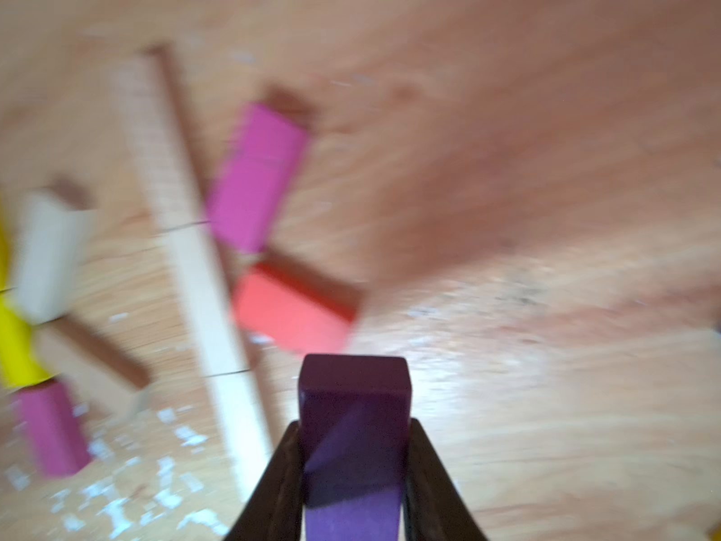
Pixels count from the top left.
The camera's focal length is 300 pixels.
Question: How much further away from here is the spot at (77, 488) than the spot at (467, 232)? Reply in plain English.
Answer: The spot at (77, 488) sits deeper in the scene than the spot at (467, 232), by 92 mm.

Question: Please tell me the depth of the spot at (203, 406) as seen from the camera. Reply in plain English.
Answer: The depth of the spot at (203, 406) is 193 mm.

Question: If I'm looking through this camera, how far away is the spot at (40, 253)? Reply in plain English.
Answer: The camera sees the spot at (40, 253) at a depth of 178 mm.

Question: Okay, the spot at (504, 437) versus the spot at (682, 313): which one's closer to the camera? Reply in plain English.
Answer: Of the spot at (504, 437) and the spot at (682, 313), nearest the camera position is the spot at (682, 313).

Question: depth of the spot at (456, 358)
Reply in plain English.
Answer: The distance from the camera to the spot at (456, 358) is 154 mm.

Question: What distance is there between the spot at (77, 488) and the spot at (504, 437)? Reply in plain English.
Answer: Going straight from the spot at (77, 488) to the spot at (504, 437) covers 312 mm.

